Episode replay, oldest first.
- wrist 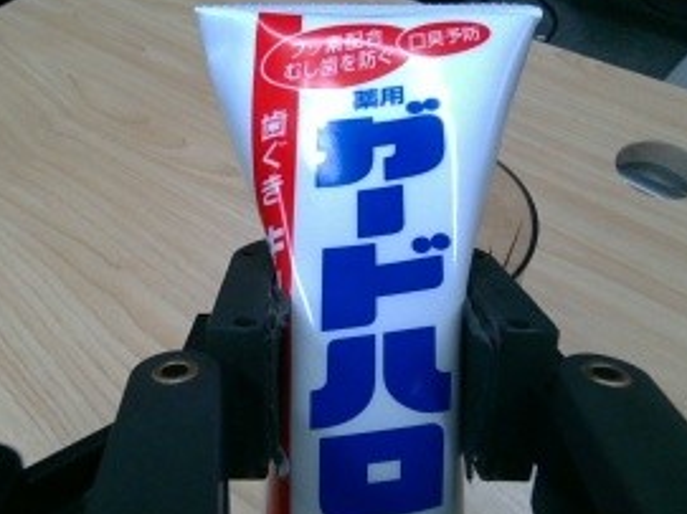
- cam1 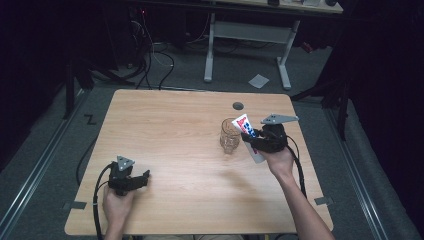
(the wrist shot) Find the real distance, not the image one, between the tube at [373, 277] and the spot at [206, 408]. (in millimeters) The distance is about 33 millimetres.
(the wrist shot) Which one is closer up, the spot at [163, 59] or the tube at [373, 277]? I'd say the tube at [373, 277].
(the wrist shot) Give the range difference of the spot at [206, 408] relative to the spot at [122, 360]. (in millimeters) About -207 millimetres.
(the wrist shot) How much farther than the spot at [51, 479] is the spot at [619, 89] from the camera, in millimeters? Something like 320 millimetres.
